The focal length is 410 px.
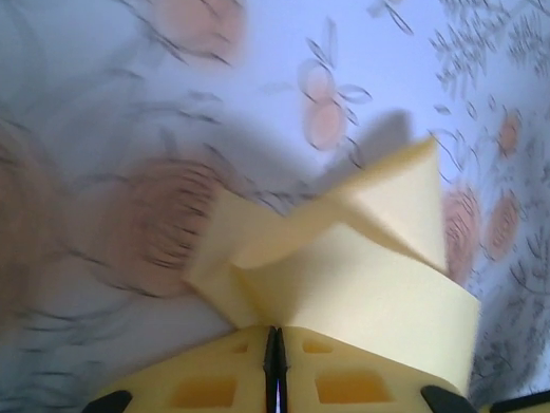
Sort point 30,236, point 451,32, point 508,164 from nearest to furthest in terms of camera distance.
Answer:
point 30,236 < point 451,32 < point 508,164

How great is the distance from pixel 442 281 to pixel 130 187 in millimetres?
112

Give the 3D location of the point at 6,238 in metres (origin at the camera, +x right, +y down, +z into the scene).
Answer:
(-0.039, 0.005, 0.059)

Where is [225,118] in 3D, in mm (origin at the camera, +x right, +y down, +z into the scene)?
(-10, -17, 79)

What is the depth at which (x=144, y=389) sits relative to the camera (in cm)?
6.5

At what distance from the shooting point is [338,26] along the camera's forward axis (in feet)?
0.309

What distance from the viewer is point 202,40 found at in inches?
2.90

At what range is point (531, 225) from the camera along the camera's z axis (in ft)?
0.635

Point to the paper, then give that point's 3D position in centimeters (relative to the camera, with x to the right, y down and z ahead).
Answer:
(370, 278), at (2.6, 2.0, 11.4)

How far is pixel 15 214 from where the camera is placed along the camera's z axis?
0.060 meters

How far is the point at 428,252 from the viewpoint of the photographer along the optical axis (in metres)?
0.131

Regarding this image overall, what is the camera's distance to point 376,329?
0.120 m

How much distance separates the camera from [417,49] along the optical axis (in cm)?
11.5

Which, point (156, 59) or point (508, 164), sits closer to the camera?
point (156, 59)

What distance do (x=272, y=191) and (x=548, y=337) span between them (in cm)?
22.9

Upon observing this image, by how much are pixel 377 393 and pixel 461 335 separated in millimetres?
107

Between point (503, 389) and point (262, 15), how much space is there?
21.0 cm

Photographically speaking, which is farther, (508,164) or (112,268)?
(508,164)
